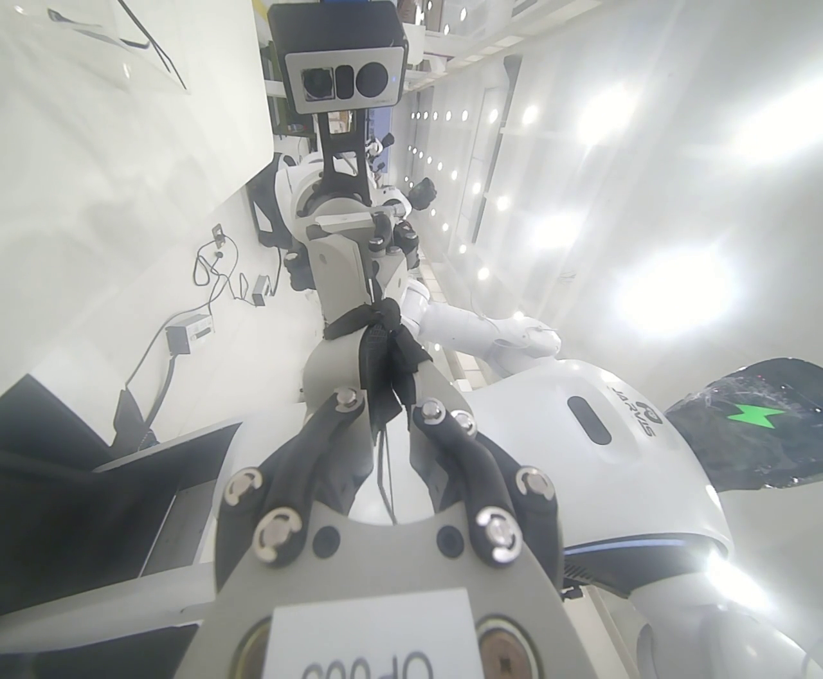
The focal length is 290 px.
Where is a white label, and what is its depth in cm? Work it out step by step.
Pixel: (421, 635)
Endpoints: (270, 633), (475, 633)
Apparent size = 475 − 270 = 205 px
True size ≈ 3.4 cm
Depth = focal length × true size / apparent size = 290 × 3.4 / 205 = 4.8 cm
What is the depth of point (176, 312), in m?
1.296
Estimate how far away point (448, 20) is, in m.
5.108
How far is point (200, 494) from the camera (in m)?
0.538
